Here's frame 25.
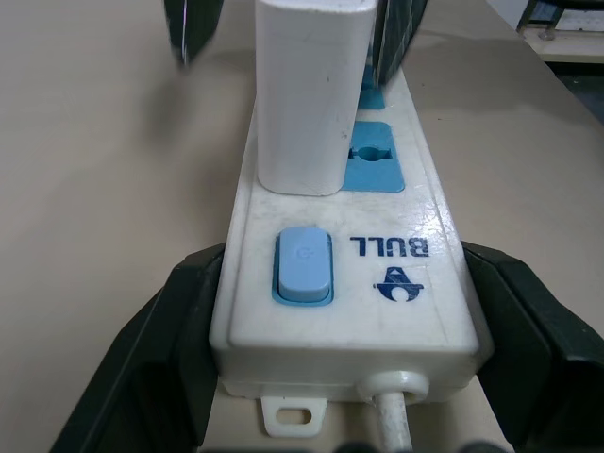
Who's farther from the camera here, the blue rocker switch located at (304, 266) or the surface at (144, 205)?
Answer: The more distant is the surface at (144, 205).
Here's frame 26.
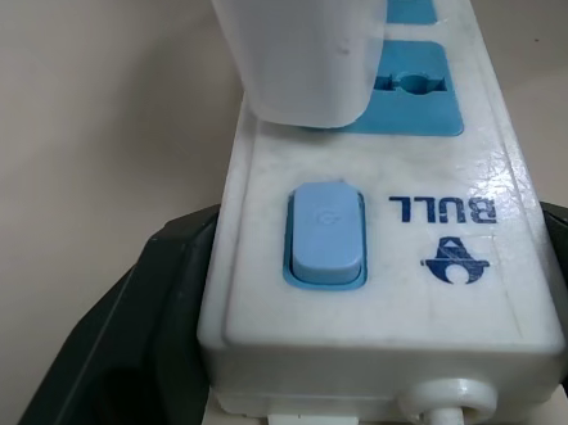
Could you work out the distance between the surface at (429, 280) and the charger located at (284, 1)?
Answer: Around 4.7 cm.
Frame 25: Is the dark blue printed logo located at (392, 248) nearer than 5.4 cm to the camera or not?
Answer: No.
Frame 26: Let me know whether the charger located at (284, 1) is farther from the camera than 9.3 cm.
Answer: No.
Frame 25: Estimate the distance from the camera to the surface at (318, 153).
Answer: 9.1 cm, roughly.
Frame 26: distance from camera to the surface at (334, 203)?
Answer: Looks like 8.4 cm.
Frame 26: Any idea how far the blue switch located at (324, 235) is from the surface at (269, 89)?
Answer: My estimate is 2.7 cm.
